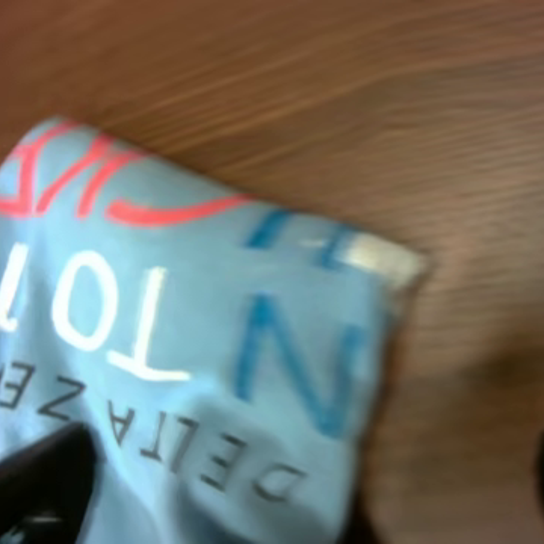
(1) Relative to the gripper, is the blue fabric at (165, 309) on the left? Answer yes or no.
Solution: yes
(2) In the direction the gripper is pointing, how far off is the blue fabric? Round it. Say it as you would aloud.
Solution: seven centimetres
